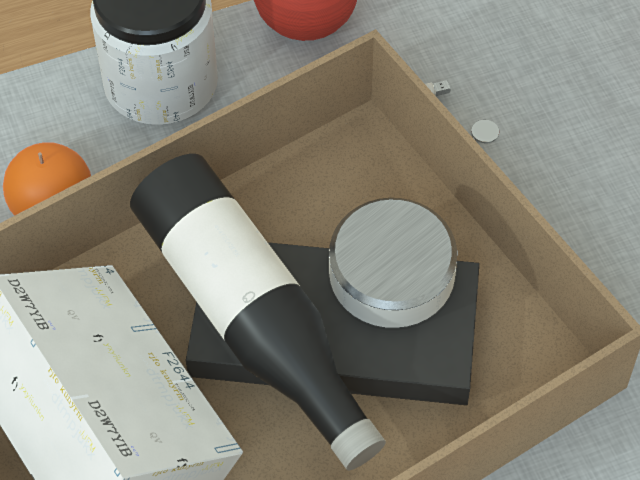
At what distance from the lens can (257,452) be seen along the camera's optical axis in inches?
41.74

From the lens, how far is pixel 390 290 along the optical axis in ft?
3.468

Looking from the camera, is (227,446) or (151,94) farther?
(151,94)

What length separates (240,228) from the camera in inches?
41.33

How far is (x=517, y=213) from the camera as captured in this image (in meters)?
1.093

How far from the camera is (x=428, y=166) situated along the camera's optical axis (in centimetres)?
118.5

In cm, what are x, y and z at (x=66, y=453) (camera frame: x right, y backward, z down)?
(-15.1, -96.5, 12.7)

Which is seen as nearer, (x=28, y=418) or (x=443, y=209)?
(x=28, y=418)

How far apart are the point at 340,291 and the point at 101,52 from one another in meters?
0.257

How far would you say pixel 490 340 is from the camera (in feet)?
3.627

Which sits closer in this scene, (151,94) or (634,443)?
(634,443)

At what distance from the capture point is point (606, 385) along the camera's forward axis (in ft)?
3.477

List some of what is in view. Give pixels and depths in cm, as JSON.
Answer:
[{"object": "can", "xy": [392, 262], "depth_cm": 106.7}]

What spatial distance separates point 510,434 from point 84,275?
0.958ft

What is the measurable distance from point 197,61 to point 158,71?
3.1 cm

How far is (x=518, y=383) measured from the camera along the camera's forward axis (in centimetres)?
108.7

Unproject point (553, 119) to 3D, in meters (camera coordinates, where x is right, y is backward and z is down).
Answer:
(0.174, -1.212, -0.090)

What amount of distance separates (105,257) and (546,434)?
1.085 ft
